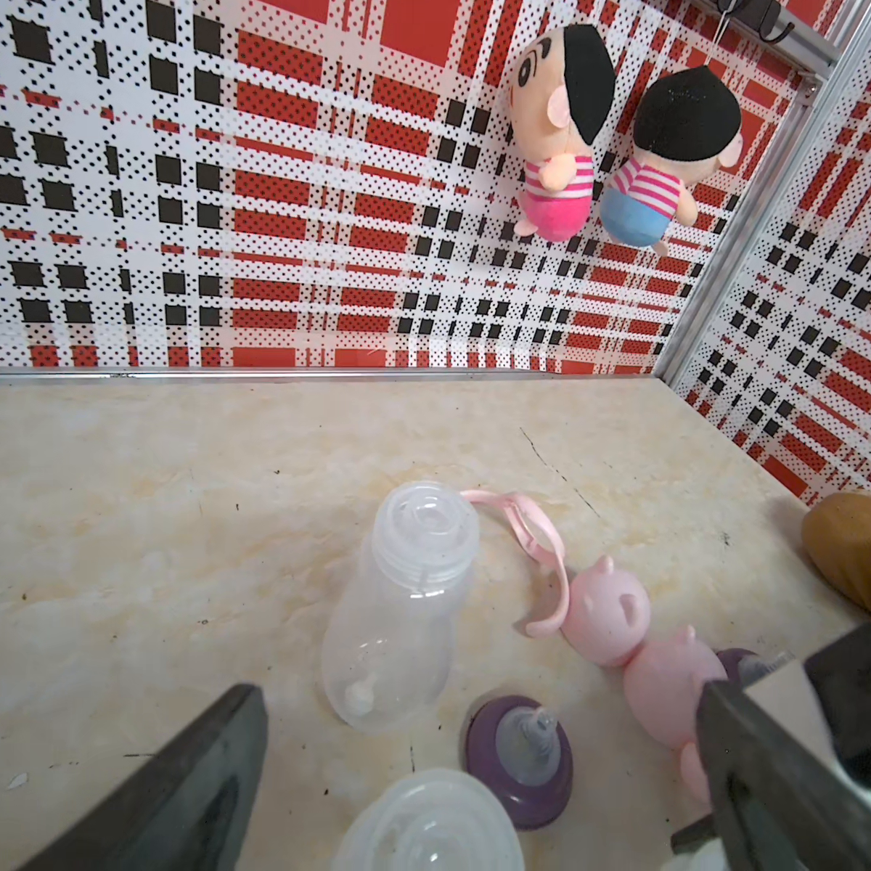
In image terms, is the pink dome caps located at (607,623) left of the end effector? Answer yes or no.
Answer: No.
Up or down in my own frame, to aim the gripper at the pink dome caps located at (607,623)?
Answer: down
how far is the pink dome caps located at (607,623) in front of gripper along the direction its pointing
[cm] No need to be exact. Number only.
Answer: 20
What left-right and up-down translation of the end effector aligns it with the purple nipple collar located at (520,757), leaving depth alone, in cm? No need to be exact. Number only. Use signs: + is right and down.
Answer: (2, 19)
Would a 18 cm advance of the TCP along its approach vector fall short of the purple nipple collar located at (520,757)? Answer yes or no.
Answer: No.
